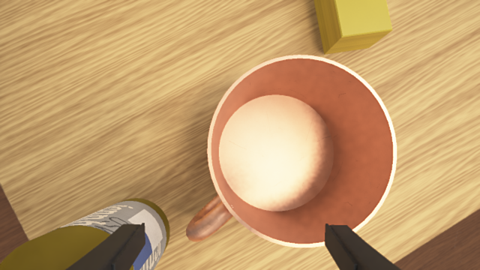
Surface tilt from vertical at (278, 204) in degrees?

90 degrees

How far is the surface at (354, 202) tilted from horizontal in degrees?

88 degrees

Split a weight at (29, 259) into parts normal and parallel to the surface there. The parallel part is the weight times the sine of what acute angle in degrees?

69 degrees

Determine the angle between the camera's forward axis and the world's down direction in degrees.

6 degrees

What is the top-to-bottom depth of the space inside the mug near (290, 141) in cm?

6.7 centimetres

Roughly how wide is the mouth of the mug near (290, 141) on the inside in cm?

9.0 centimetres

